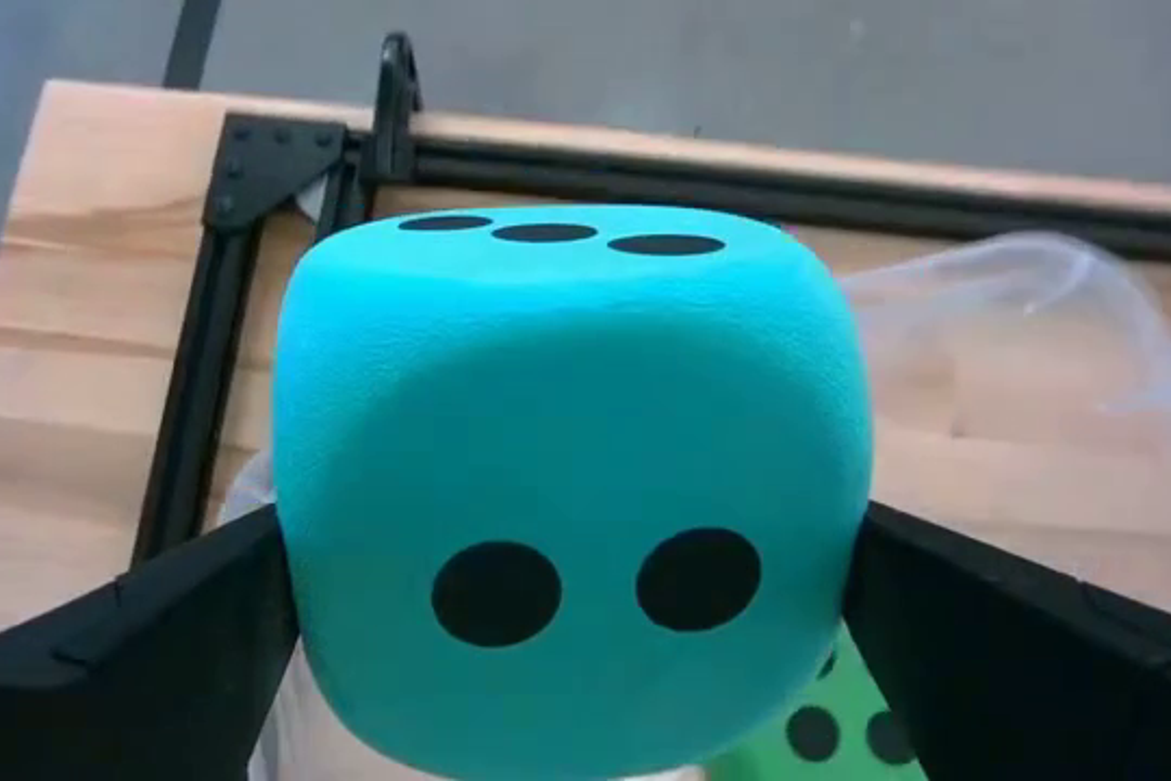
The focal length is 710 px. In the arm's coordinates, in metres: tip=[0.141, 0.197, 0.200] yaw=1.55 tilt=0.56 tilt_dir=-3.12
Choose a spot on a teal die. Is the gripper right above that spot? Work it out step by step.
Teal die: at (573, 398)
Spot straight below the gripper: (574, 518)
Gap right in the picture ~ -0.002 m
Gap up in the picture ~ 0.012 m
Picture right, in the arm's axes = (cos(yaw), sin(yaw)) = (cos(1.55), sin(1.55)) = (0.021, 1.000)
Picture up, in the arm's axes = (-sin(yaw), cos(yaw)) = (-1.000, 0.021)
Move = gap right * picture right + gap up * picture up = -0.002 * (0.021, 1.000) + 0.012 * (-1.000, 0.021) = (-0.012, -0.002) m
Target = tip + move = (0.141, 0.197) + (-0.012, -0.002) = (0.129, 0.195) m
Length of the move = sqrt((-0.012)**2 + (-0.002)**2) = 0.012 m
Lined up (within 0.02 m)? 0.012 < 0.02, so yes
